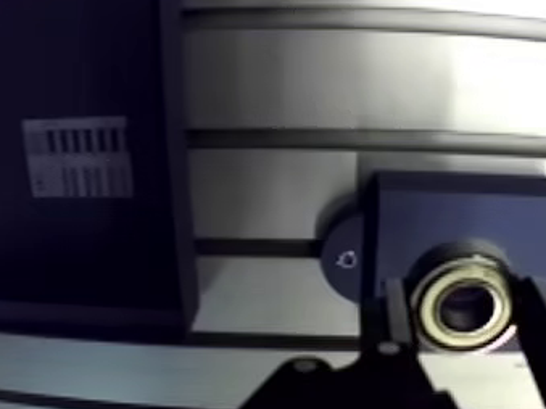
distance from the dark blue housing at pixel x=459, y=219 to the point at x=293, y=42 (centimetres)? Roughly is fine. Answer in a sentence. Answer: In the real scene, the dark blue housing at pixel x=459, y=219 and the point at x=293, y=42 are separated by 10 centimeters, point to point.
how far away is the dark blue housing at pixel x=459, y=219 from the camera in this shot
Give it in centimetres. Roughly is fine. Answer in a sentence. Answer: The picture puts the dark blue housing at pixel x=459, y=219 at a depth of 23 centimeters.
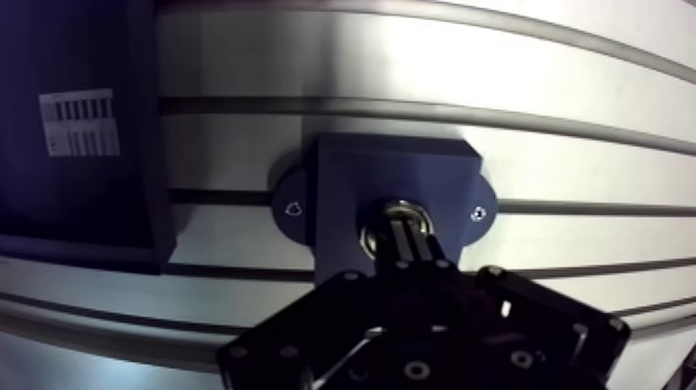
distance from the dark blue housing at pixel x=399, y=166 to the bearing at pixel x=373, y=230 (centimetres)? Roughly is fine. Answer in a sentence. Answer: In the real scene, the dark blue housing at pixel x=399, y=166 and the bearing at pixel x=373, y=230 are separated by 3 centimeters, point to point.
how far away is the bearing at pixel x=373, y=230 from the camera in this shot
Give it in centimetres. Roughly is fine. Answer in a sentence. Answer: The picture puts the bearing at pixel x=373, y=230 at a depth of 18 centimeters.
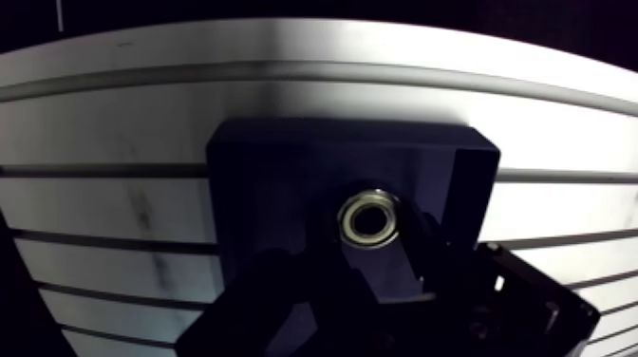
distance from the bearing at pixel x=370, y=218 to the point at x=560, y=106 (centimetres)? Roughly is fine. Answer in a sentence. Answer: In the real scene, the bearing at pixel x=370, y=218 and the point at x=560, y=106 are separated by 13 centimeters, point to point.
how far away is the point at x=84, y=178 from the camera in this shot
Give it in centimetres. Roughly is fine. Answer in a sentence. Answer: The picture puts the point at x=84, y=178 at a depth of 18 centimeters.
